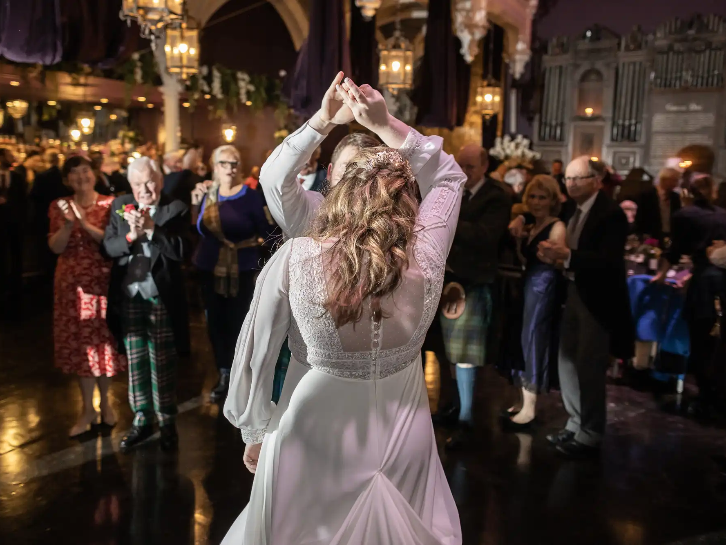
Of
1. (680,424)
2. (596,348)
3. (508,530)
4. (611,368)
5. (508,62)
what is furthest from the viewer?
(508,62)

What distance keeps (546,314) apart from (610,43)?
36.3ft

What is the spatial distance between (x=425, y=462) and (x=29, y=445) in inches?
106

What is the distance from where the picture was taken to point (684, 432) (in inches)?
164

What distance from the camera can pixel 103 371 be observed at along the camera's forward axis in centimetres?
371

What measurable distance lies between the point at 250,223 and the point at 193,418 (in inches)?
48.6

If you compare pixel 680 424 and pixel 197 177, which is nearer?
pixel 680 424

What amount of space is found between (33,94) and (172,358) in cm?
917

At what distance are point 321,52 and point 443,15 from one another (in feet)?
7.05

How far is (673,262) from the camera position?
4487 millimetres

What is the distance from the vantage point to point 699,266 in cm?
436

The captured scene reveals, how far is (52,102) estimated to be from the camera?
11599mm

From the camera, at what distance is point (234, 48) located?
11141mm

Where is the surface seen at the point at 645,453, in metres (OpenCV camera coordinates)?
(1.59, 1.02, 3.84)

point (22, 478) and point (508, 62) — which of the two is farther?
point (508, 62)

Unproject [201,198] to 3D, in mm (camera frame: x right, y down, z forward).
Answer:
(-1041, -477, 4379)

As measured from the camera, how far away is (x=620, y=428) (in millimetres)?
4220

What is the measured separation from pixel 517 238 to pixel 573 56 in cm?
1069

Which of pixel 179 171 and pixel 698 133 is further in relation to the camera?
pixel 698 133

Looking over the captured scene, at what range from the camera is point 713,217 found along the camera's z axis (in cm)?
426

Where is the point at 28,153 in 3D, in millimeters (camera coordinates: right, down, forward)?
(-5107, -1823, 10366)

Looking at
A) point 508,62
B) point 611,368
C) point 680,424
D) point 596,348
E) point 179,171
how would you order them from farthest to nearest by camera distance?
point 508,62
point 179,171
point 611,368
point 680,424
point 596,348

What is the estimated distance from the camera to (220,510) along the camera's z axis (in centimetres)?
301
